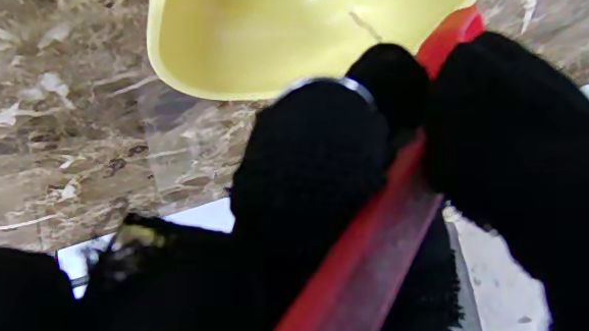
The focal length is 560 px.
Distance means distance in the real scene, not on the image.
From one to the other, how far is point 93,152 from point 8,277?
0.751 ft

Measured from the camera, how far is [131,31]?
202 millimetres

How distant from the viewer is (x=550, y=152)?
0.074m

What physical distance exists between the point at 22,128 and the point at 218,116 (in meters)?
0.090

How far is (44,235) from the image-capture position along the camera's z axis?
0.375 m

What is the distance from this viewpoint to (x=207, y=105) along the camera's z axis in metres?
0.267

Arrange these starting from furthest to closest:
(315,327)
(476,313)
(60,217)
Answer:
(476,313) → (60,217) → (315,327)

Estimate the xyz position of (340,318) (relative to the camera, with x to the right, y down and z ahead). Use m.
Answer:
(0.006, 0.019, 0.069)

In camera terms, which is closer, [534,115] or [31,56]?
[534,115]

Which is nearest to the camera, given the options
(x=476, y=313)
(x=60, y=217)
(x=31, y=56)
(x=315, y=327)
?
(x=315, y=327)

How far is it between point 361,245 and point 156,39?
95mm

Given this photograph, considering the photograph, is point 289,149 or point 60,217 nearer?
point 289,149

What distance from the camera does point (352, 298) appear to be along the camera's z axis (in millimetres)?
71

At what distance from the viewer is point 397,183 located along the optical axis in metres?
0.086

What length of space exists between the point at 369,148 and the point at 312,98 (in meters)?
0.012

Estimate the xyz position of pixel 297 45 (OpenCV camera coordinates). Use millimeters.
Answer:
(1, -41, 190)

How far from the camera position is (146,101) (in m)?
0.250

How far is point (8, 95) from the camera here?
0.716 feet

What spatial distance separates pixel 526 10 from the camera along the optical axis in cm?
26.2

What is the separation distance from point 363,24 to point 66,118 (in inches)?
5.48

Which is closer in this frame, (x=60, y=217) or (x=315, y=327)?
(x=315, y=327)

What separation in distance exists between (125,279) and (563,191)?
0.054 meters

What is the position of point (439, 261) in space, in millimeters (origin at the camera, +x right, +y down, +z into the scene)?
(25, 16, 95)
